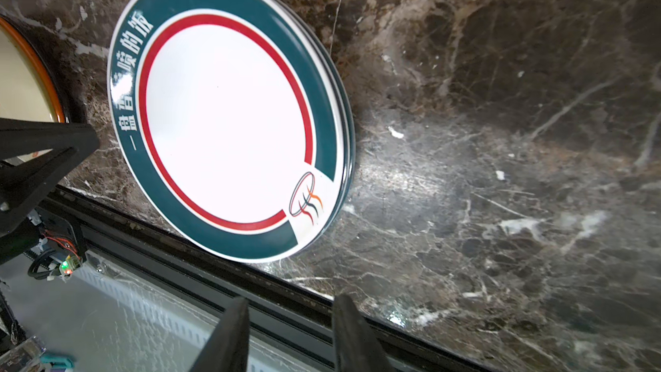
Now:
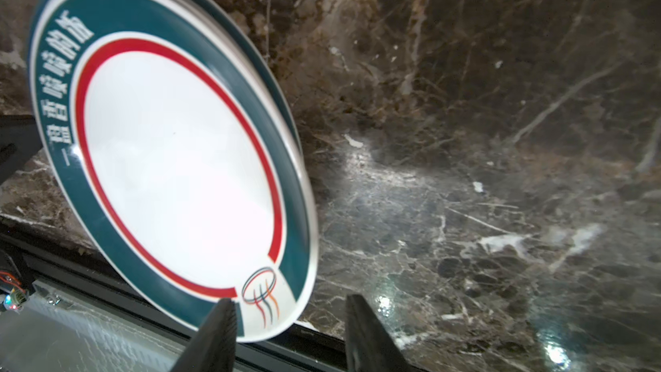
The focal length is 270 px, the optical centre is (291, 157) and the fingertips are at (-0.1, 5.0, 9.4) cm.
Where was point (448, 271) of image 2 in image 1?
[471, 251]
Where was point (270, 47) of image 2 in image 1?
[332, 53]
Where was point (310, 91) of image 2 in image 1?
[362, 90]
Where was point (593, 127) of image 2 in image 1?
[598, 128]
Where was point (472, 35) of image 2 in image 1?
[500, 50]
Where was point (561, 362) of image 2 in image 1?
[571, 342]
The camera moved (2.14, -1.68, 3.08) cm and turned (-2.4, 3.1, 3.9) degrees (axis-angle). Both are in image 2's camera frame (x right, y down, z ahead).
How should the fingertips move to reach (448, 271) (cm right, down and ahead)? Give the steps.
Match in image 1: (471, 251)
Lens distortion: small
Without the rotation = (471, 251) rotated by (2.4, -3.1, -3.9) degrees = (454, 224)
Disparity in y = 224 - 271 = -47 px
Pixels from centre = 224 - 157 = 67 px
Depth = (focal length · move down - pixels from centre · move ahead) / disparity = (270 · (-1.68) - 67 · 3.08) / (-47) = (-453.6 - 206.36) / (-47) = -659.96 / (-47) = 14.0 cm
Right of the camera ≈ 8.2 cm
Down from the camera ≈ 5.6 cm
From the fingertips = (right, down, depth) - fingertips = (8.2, 5.6, 14.0) - (-0.1, 5.0, 9.4) = (8.3, 0.6, 4.6) cm
If I closed now, would that point be between the fingertips? no
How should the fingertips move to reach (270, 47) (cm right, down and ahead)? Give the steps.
Match in image 1: (332, 53)
Lens distortion: small
Without the rotation = (332, 53) rotated by (2.4, -3.1, -3.9) degrees = (310, 38)
Disparity in x = 310 - 270 = 40 px
Pixels from centre = 310 - 291 = 19 px
Depth = (focal length · move right - pixels from centre · move ahead) / disparity = (270 · 2.14 - 19 · 3.08) / 40 = (577.8 - 58.52) / 40 = 519.28 / 40 = 13.0 cm
Right of the camera ≈ -1.0 cm
Down from the camera ≈ -4.9 cm
From the fingertips = (right, down, depth) - fingertips = (-1.0, -4.9, 13.0) - (-0.1, 5.0, 9.4) = (-0.9, -9.9, 3.6) cm
If I closed now, would that point be between the fingertips? no
